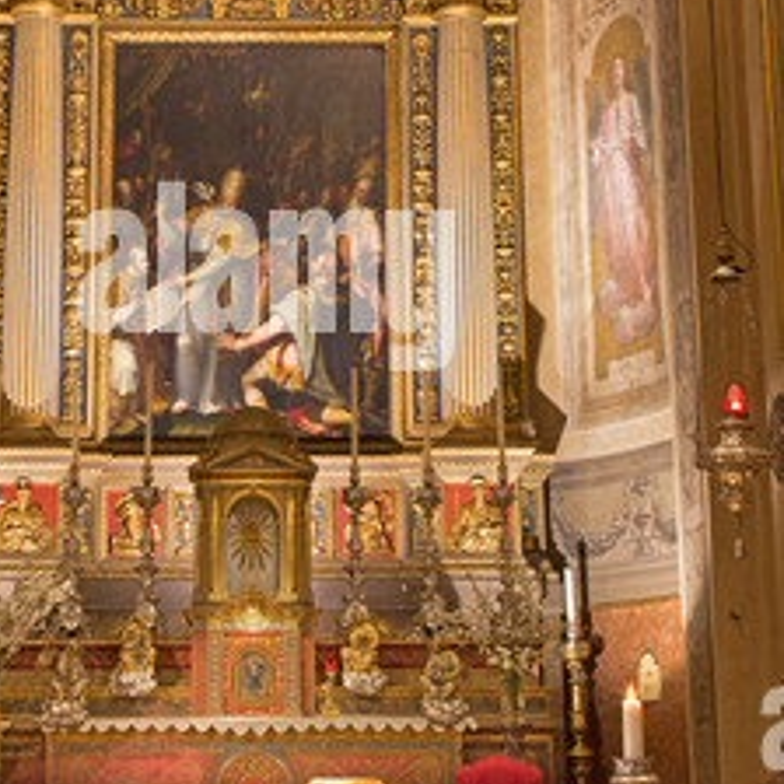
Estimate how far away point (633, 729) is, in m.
6.19
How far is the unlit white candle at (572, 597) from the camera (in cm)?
1129.7
